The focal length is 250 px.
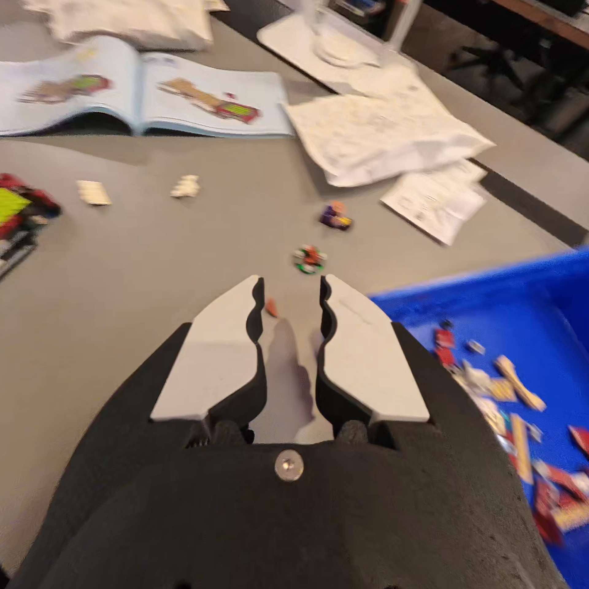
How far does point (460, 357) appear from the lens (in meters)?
0.245

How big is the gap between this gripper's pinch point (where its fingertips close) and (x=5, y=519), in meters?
0.257

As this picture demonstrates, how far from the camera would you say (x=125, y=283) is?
0.236 metres

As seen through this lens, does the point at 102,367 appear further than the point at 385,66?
No

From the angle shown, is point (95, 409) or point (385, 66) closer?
point (95, 409)

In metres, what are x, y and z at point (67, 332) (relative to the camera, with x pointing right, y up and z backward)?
(-0.197, -0.033, -0.215)

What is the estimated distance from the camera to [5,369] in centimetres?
20.0

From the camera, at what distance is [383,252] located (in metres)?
0.284

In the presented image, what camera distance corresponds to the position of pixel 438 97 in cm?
39.8

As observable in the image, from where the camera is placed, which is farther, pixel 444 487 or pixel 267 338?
pixel 267 338

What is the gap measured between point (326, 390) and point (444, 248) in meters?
0.294

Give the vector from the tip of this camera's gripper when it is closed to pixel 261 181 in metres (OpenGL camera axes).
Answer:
(-0.039, 0.128, -0.154)

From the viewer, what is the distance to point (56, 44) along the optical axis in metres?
0.336

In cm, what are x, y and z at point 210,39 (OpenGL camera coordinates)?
(-12.1, 36.7, -35.6)

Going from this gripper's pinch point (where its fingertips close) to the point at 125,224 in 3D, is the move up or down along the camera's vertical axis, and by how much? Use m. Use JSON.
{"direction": "up", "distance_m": 0.065}

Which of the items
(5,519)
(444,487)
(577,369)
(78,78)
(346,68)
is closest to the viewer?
(444,487)

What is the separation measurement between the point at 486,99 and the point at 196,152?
2.451m

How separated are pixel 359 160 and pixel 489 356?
0.797 ft

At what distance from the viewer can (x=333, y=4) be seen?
4.895 feet

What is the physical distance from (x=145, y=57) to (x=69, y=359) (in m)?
0.382

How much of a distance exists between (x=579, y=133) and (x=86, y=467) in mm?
3141

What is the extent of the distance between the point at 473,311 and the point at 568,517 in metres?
0.177

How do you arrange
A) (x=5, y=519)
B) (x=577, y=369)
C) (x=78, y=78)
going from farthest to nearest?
(x=78, y=78), (x=577, y=369), (x=5, y=519)

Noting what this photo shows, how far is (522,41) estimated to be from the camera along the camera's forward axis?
104.0 centimetres

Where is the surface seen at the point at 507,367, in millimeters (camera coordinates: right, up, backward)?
(206, -70, -239)

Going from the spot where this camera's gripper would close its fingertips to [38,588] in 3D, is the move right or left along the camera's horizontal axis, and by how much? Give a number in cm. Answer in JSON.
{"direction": "left", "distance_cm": 3.9}

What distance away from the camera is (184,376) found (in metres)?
0.073
